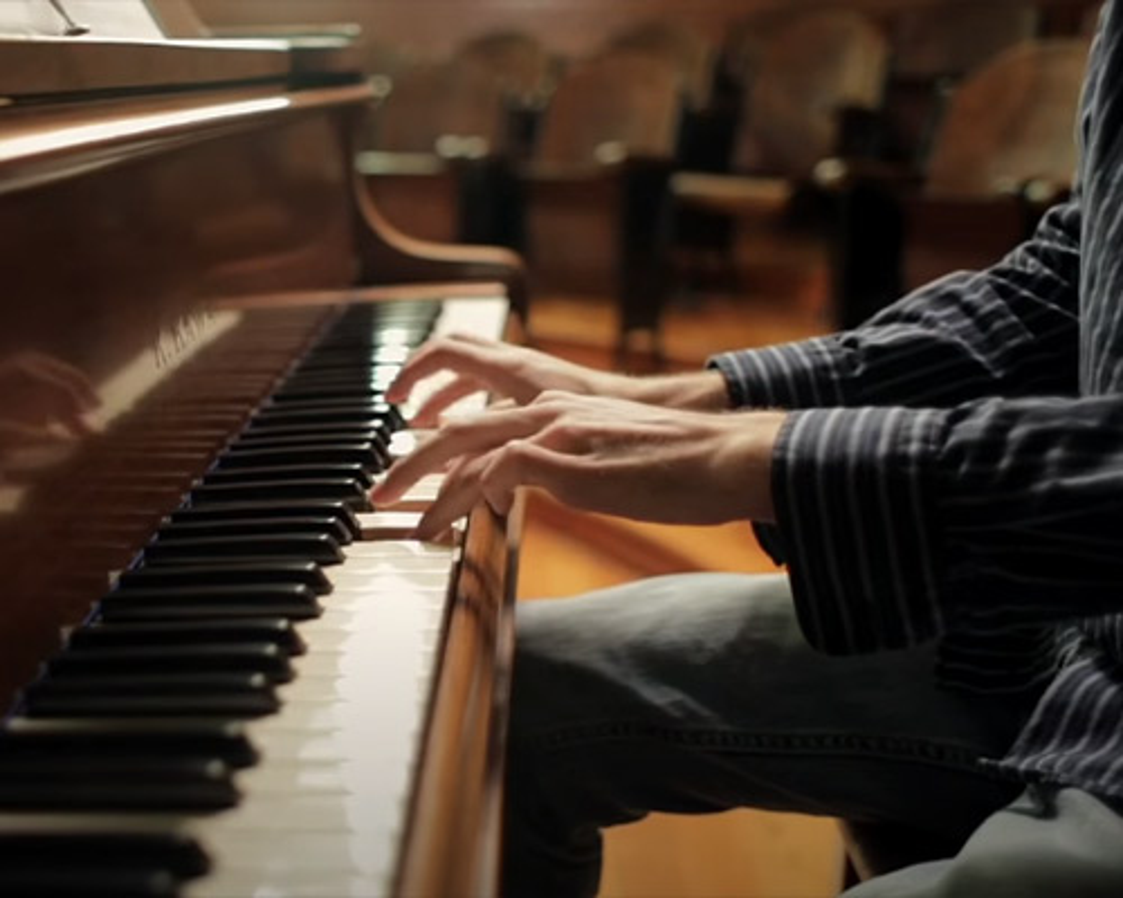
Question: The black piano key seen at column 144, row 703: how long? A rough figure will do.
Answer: 9 centimeters

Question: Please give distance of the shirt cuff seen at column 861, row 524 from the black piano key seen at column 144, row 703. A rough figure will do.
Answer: 29 centimeters

